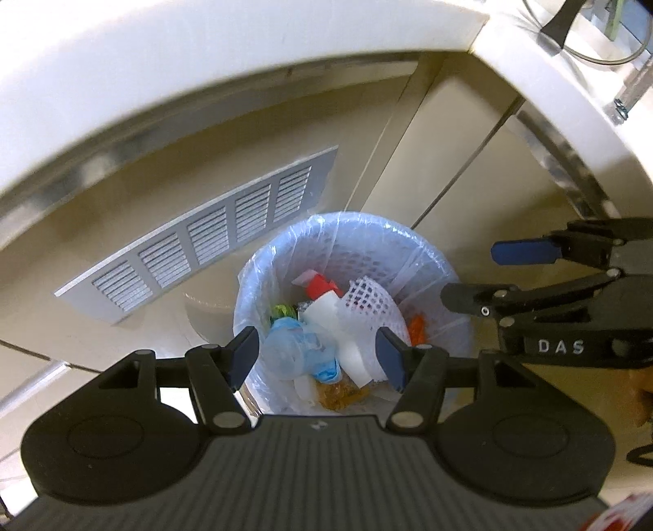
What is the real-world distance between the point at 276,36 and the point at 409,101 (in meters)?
0.187

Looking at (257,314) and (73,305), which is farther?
(257,314)

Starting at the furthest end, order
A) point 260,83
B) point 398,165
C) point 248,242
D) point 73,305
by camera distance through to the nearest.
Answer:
point 398,165
point 248,242
point 73,305
point 260,83

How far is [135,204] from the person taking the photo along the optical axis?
136 millimetres

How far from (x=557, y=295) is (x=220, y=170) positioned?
0.613 feet

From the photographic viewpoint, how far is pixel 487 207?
0.253m

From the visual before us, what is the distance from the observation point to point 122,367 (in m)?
0.077

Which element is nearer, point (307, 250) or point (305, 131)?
point (305, 131)

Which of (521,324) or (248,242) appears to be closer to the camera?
(521,324)

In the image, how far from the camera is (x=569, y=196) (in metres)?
0.176

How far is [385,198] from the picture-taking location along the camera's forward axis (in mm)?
366

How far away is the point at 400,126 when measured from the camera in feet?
0.871

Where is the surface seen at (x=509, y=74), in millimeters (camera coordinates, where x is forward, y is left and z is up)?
(151, -132, 126)

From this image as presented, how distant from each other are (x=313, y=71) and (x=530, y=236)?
0.228m

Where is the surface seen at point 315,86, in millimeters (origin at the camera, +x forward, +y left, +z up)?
(151, 1, 95)

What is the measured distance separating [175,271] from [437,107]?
10.48 inches

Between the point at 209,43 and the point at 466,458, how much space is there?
12.5 centimetres

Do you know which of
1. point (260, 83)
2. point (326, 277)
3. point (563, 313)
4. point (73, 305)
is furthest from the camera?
point (326, 277)

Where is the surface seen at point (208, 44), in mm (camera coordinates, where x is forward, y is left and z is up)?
(72, 34, 66)

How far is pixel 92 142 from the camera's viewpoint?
0.089m

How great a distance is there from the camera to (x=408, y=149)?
296 mm

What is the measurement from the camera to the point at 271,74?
0.410 ft

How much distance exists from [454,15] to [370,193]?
0.878 feet
